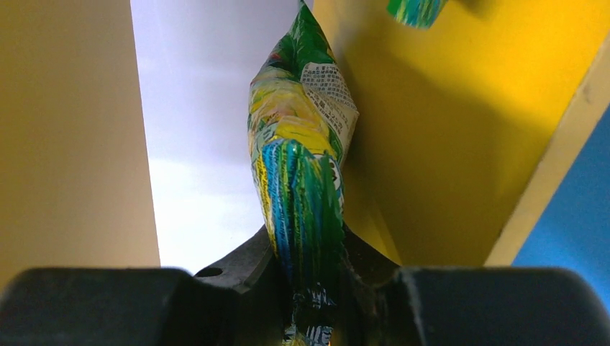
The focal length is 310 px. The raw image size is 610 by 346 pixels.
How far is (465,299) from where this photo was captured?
0.103ft

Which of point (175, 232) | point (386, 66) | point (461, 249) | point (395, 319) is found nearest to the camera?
point (395, 319)

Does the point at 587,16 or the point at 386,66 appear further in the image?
the point at 386,66

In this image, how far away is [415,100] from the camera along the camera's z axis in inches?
4.66

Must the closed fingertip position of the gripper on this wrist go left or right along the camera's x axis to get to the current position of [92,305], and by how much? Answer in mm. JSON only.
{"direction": "left", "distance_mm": 21}

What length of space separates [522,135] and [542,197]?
0.02 metres

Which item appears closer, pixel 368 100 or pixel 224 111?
pixel 368 100

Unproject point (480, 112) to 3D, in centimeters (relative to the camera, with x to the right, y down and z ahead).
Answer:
(5.1, -1.9, 9.1)

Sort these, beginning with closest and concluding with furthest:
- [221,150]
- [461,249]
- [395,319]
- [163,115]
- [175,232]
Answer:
[395,319], [461,249], [163,115], [221,150], [175,232]

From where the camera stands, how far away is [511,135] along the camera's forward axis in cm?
8.2

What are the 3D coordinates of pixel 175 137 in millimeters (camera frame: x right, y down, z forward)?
(-193, -57, 450)

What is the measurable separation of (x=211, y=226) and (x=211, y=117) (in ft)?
0.82

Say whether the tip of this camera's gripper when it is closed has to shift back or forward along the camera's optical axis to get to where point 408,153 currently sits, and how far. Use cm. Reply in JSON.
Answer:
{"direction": "back", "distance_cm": 2.6}

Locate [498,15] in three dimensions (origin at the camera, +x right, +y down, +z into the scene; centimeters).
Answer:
(5.2, -4.4, 8.4)

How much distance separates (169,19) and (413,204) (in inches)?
13.91

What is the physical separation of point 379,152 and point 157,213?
50.7 cm

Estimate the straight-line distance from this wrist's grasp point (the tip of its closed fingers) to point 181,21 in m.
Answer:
0.31

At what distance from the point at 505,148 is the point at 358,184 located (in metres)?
0.09

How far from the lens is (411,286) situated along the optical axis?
3.3 cm

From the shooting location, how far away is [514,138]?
8.1 centimetres

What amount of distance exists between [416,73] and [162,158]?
439mm

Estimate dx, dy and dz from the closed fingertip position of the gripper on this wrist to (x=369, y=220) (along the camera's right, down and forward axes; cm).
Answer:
(3.1, 0.4, 0.5)

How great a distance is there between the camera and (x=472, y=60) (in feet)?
0.30

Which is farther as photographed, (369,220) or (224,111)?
(224,111)

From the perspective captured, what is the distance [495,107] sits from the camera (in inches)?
3.39

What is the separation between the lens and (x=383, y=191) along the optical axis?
0.464ft

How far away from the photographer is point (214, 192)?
1.776ft
